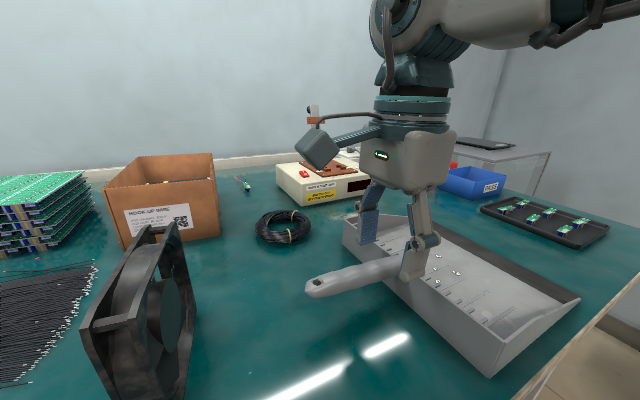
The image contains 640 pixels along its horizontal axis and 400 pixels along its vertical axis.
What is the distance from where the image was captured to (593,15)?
0.385ft

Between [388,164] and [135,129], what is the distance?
2.480 feet

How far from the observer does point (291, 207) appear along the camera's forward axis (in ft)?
1.782

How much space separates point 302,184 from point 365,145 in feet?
0.950

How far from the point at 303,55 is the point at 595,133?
4.280ft

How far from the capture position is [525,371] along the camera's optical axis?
228mm

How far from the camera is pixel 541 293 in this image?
31.5 cm

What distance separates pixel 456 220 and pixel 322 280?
1.267ft

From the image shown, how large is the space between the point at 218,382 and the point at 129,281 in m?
0.123

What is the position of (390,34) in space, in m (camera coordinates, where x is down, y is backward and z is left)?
(-0.114, -0.167, -0.048)

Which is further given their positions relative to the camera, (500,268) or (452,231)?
(452,231)

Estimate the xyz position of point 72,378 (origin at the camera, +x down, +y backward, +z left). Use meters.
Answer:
(0.155, -0.211, 0.215)

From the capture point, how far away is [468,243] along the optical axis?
0.420 meters

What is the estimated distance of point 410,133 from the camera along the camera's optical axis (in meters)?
0.190

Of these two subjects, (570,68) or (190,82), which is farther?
(570,68)

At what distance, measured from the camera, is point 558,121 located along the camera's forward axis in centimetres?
116.6

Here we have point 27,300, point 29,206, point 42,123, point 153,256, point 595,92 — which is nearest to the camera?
point 153,256

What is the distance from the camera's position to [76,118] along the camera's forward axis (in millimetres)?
614

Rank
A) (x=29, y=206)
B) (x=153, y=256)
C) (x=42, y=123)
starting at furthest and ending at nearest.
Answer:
(x=42, y=123), (x=29, y=206), (x=153, y=256)

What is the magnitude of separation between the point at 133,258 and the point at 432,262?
0.365 m

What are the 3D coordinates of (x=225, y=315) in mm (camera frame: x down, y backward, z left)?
(131, -275, 107)

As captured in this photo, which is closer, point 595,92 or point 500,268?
point 500,268

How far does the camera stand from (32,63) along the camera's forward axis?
548 millimetres
